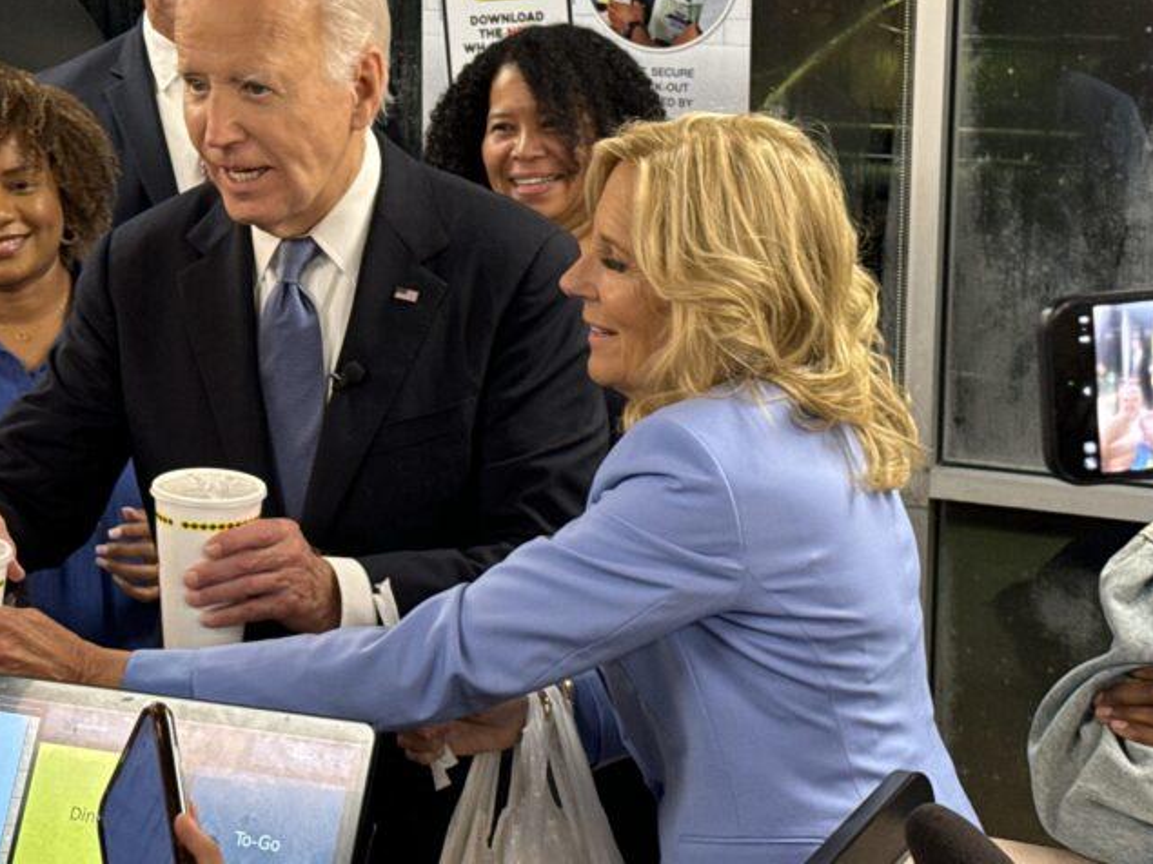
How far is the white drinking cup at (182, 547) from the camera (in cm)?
214.8
